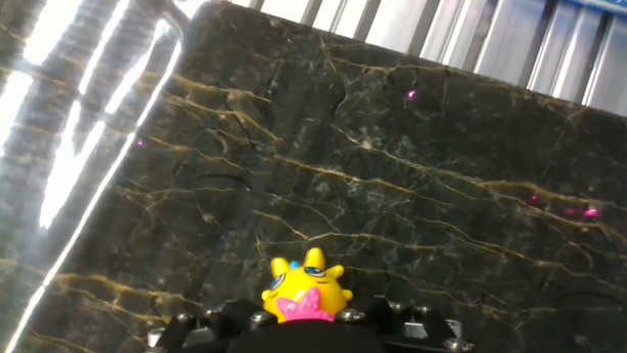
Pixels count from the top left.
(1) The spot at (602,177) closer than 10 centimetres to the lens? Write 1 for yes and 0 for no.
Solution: 0
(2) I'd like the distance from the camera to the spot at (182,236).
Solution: 29.7 centimetres
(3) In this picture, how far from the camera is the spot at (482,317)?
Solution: 28.5 centimetres
